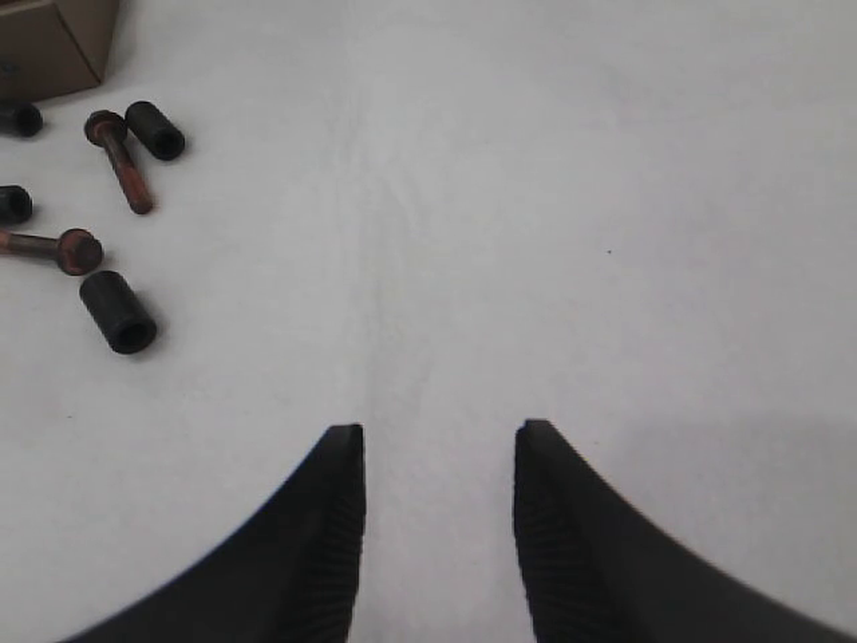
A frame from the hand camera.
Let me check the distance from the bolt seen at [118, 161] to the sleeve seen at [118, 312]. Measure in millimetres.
~108mm

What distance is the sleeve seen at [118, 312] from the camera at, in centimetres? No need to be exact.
~25cm

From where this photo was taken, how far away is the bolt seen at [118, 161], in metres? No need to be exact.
~0.32m

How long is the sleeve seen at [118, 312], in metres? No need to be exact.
~0.04m

